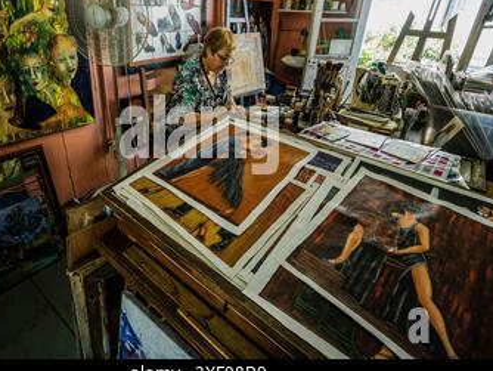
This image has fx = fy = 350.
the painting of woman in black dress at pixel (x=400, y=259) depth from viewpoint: 31.8 inches
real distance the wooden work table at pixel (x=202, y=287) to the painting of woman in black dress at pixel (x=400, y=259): 18.4 inches
